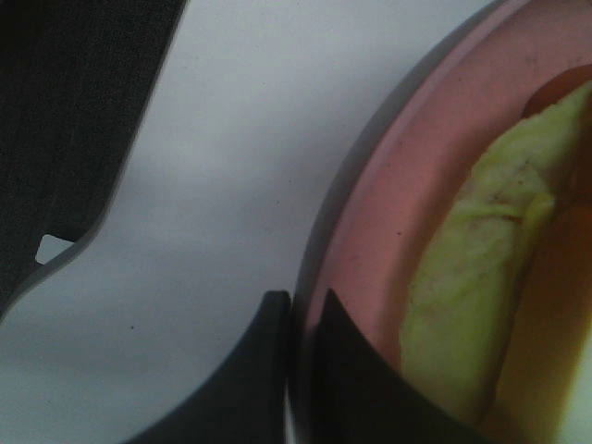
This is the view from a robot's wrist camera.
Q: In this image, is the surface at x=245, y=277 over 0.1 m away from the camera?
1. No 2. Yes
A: 2
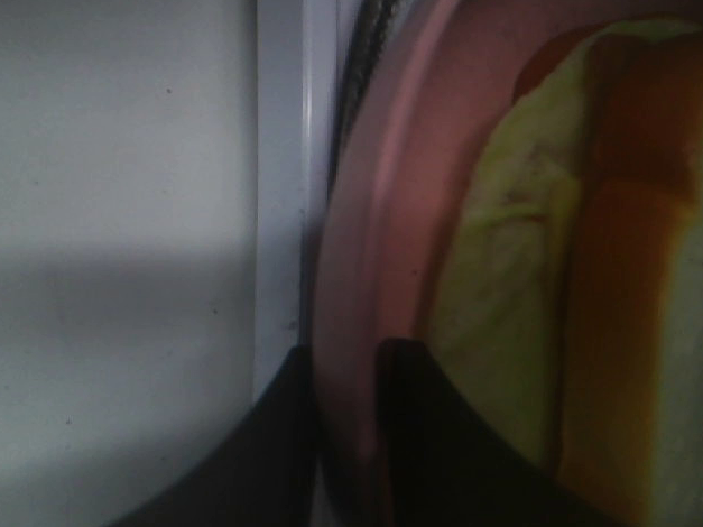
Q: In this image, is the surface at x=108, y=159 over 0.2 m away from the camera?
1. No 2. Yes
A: 1
